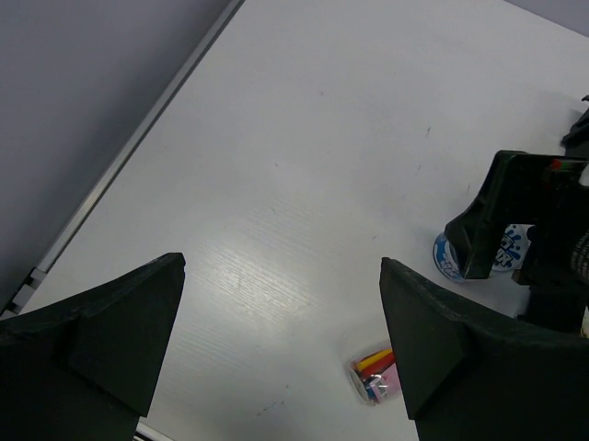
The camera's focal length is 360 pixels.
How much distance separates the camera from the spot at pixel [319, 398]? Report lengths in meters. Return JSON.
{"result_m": 0.353}

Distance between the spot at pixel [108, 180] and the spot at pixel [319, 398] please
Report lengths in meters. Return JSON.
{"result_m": 0.328}

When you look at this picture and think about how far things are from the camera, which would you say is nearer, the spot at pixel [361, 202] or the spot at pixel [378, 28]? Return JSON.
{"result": "spot at pixel [361, 202]"}

